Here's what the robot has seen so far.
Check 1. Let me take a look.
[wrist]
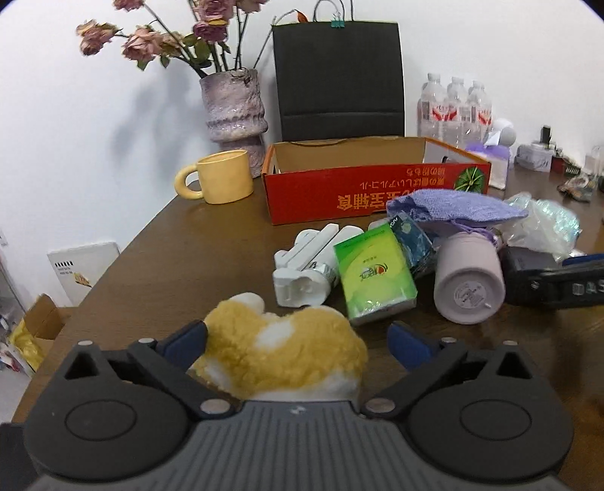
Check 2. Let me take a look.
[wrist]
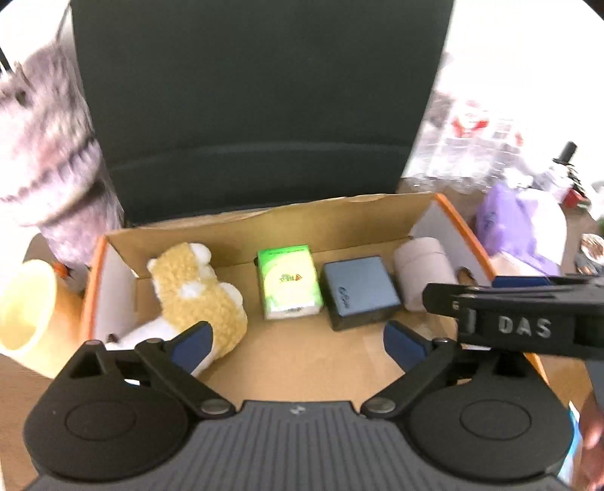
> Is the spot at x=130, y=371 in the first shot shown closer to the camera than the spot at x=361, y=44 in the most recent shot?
Yes.
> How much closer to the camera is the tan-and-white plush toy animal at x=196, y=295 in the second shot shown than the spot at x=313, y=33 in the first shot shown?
22.6cm.
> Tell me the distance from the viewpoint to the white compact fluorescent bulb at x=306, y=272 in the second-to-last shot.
21.4cm.
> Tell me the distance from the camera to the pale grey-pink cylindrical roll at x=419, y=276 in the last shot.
23.0cm.
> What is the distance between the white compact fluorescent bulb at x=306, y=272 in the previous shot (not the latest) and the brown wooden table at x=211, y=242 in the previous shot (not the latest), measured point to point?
17.5cm.
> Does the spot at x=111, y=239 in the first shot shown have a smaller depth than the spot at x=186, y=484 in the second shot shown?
No.
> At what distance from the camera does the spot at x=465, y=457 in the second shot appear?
3.6cm.
